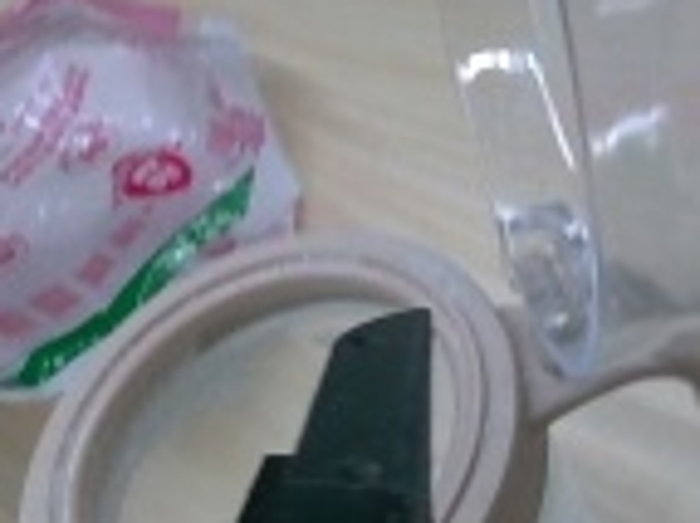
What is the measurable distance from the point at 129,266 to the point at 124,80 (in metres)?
0.07

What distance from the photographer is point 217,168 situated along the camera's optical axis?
11.85 inches

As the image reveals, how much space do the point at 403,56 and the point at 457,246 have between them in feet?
0.31

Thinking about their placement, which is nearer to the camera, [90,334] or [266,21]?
[90,334]

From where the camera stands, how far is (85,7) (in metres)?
0.40

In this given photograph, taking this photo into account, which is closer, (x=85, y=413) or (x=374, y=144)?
(x=85, y=413)

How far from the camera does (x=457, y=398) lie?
0.15 metres

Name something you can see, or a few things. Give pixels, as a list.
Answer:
- clear hinged lid [633,17]

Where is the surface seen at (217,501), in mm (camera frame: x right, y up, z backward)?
(-33, -61, -274)

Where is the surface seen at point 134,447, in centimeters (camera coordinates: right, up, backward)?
(-3.5, -3.1, -18.0)

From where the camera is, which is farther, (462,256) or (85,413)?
(462,256)

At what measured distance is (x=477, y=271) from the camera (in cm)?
28.9

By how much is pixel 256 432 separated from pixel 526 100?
169 mm

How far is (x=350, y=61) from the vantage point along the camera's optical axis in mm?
373

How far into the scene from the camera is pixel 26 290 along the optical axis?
29.7 cm

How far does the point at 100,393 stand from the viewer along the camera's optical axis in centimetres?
17.8

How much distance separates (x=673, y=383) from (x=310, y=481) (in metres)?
0.18

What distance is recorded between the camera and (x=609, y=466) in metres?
0.23
